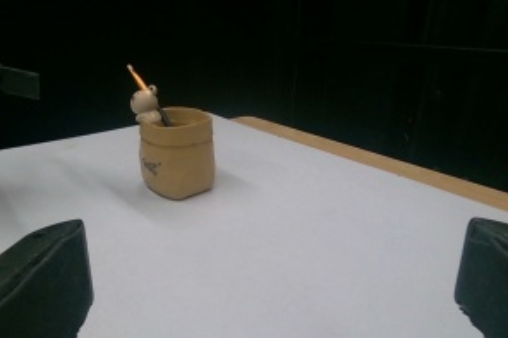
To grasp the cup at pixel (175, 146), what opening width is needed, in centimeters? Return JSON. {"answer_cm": 7.5}
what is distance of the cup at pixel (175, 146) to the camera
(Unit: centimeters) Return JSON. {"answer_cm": 35.6}
